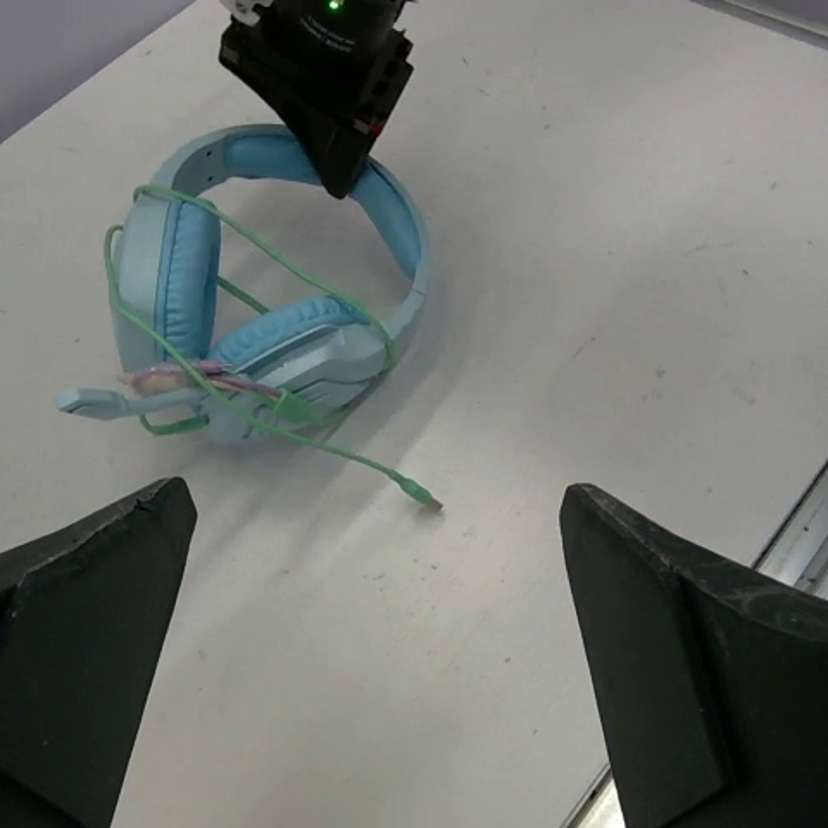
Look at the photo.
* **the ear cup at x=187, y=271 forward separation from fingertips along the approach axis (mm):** 212
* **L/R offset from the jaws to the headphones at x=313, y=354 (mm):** 42 to the left
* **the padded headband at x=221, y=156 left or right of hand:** left
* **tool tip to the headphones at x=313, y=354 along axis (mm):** 182
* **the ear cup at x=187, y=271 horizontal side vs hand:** left
